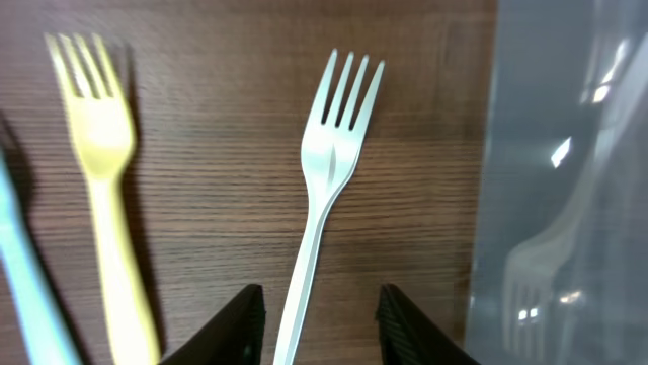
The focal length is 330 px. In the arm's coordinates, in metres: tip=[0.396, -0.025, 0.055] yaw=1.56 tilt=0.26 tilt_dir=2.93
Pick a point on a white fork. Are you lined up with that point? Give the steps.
White fork: pixel (329, 193)
Spot straight below the gripper: (315, 226)
Gap right in the image ≈ 0.007 m
Gap up in the image ≈ 0.016 m
Image right, in the arm's axes = (cos(yaw), sin(yaw)) = (cos(1.56), sin(1.56)) = (0.011, 1.000)
Image up, in the arm's axes = (-sin(yaw), cos(yaw)) = (-1.000, 0.011)
Move = gap right × image right + gap up × image up = 0.007 × (0.011, 1.000) + 0.016 × (-1.000, 0.011) = (-0.016, 0.007) m
Goal = tip + move = (0.396, -0.025) + (-0.016, 0.007) = (0.380, -0.018) m
Length of the move = √((-0.016)² + 0.007²) = 0.017 m
Lined up (within 0.02 m)? 0.017 < 0.02, so yes
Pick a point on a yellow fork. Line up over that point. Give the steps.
Yellow fork: pixel (101, 203)
Spot straight below the gripper: (315, 226)
Gap right in the image ≈ -0.093 m
Gap up in the image ≈ 0.013 m
Image right, in the arm's axes = (cos(yaw), sin(yaw)) = (cos(1.56), sin(1.56)) = (0.011, 1.000)
Image up, in the arm's axes = (-sin(yaw), cos(yaw)) = (-1.000, 0.011)
Move = gap right × image right + gap up × image up = -0.093 × (0.011, 1.000) + 0.013 × (-1.000, 0.011) = (-0.014, -0.093) m
Goal = tip + move = (0.396, -0.025) + (-0.014, -0.093) = (0.382, -0.118) m
Length of the move = √((-0.014)² + (-0.093)²) = 0.094 m
Lined up before the move (within 0.02 m)? 0.094 ≥ 0.02, so no
